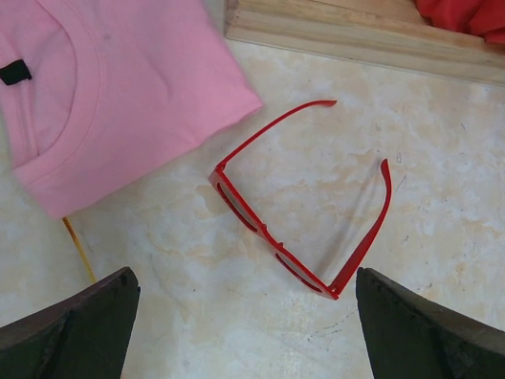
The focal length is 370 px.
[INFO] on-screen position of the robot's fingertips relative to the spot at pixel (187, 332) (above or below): Above
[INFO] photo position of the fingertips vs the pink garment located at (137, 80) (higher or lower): Lower
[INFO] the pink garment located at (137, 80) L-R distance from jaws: Left by 3.4 inches
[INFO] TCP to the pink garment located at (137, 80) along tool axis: 7.6 inches
